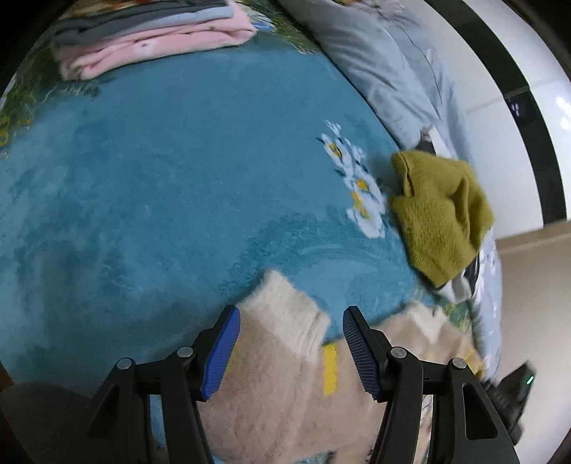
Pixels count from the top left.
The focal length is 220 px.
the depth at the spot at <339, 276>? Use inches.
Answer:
9.6
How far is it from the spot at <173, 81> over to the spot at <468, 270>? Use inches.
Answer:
24.0
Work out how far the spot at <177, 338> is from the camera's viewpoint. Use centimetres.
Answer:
14.6
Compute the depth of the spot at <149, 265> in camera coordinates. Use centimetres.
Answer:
14.5
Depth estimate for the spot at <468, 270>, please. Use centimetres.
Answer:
35.7
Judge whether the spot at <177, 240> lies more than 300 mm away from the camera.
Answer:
No
